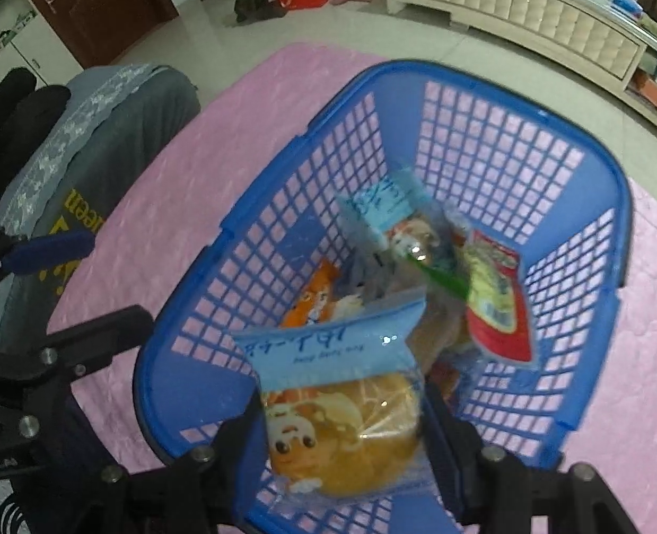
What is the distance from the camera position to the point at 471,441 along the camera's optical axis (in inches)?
2.90

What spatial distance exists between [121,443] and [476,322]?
1.035ft

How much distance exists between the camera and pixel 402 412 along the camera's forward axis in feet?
0.297

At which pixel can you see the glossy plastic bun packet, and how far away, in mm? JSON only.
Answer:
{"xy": [345, 424], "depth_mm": 86}

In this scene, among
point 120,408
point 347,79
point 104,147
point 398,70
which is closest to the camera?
point 398,70

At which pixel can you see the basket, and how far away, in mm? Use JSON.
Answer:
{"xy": [605, 244], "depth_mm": 121}

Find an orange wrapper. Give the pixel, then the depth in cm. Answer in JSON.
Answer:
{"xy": [314, 297], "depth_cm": 20.7}

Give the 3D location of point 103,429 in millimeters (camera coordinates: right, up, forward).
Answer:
(-229, -151, 235)

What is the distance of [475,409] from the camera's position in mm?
176

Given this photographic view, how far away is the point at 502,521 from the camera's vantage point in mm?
43

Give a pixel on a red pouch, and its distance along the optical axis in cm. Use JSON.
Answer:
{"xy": [497, 313], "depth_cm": 17.2}

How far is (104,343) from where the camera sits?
0.091 m

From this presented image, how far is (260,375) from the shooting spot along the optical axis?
0.094 metres

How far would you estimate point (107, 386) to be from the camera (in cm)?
25.2

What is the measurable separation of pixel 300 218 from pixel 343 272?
2.52 inches

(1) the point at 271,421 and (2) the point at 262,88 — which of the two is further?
(2) the point at 262,88

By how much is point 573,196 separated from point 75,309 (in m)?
0.483

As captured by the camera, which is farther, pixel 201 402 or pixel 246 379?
pixel 246 379

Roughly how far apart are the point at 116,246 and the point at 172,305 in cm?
25.5

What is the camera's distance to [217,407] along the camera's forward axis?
0.159m

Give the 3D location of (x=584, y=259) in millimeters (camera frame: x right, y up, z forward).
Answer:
(142, 9, 140)
